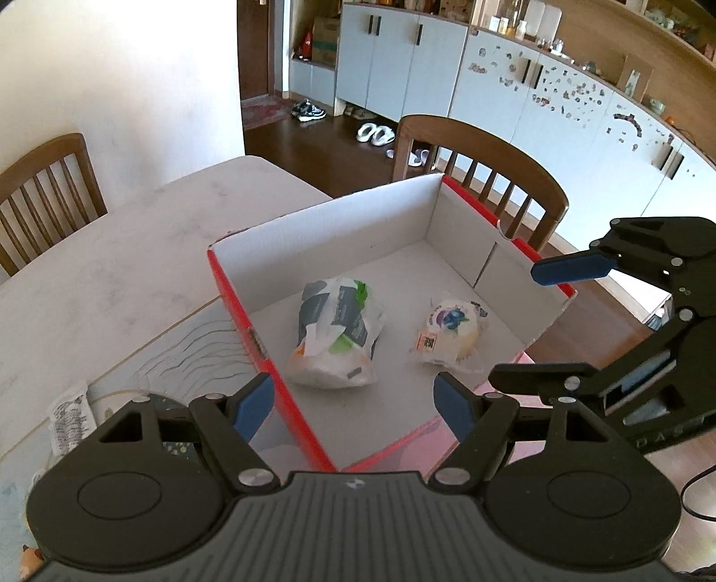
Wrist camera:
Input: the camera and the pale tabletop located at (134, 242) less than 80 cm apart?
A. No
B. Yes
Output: B
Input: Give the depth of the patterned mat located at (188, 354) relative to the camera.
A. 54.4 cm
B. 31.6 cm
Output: B
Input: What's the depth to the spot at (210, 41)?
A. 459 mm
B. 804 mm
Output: B
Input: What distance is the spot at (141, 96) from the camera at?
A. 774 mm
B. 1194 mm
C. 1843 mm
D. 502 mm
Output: A
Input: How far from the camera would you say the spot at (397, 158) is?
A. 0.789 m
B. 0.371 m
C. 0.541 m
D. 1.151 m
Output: A
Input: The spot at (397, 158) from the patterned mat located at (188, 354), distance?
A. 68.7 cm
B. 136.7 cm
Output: A
